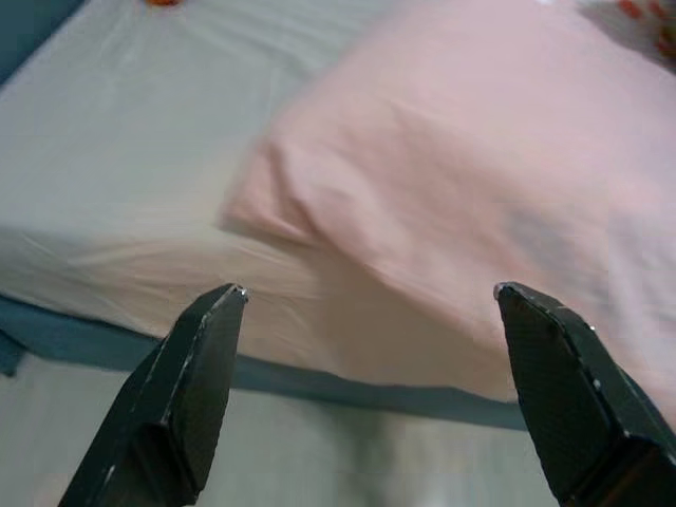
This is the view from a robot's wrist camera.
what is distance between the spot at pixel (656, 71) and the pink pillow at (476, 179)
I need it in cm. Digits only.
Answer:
24
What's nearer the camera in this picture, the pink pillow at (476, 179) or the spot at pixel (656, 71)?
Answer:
pink pillow at (476, 179)
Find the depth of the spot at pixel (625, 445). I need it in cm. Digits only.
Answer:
6
